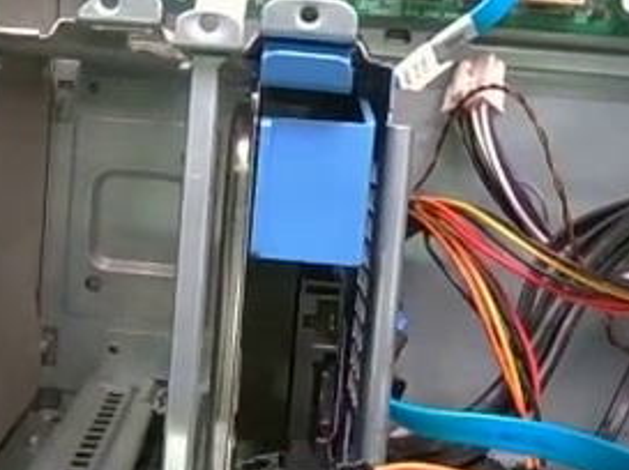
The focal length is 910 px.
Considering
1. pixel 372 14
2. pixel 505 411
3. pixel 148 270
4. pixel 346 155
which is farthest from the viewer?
pixel 148 270

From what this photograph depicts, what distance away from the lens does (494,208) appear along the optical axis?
1.046 ft

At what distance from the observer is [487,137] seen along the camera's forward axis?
299 millimetres

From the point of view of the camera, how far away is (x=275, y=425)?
0.179 m

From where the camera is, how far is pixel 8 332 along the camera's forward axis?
273 millimetres

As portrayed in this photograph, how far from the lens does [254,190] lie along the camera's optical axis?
0.170 meters

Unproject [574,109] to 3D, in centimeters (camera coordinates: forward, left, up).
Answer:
(32.0, -9.0, 4.4)

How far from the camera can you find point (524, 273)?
0.858 ft

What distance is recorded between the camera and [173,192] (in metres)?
0.323

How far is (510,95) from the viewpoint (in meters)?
0.317

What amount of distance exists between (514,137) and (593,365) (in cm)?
8.7

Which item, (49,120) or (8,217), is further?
(49,120)

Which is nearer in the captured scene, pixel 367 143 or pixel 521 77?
pixel 367 143

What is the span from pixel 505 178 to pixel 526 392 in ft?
0.222

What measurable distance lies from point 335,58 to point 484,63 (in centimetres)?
16.1

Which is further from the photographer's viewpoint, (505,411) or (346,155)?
(505,411)

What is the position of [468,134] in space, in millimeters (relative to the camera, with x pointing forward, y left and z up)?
(303, -50, 33)

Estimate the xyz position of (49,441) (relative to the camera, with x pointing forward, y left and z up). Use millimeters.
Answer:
(265, 77, -60)

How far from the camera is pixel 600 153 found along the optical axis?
32.3cm

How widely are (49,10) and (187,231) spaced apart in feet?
0.494

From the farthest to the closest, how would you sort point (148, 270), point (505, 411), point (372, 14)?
point (148, 270)
point (372, 14)
point (505, 411)

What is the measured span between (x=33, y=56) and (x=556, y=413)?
219mm
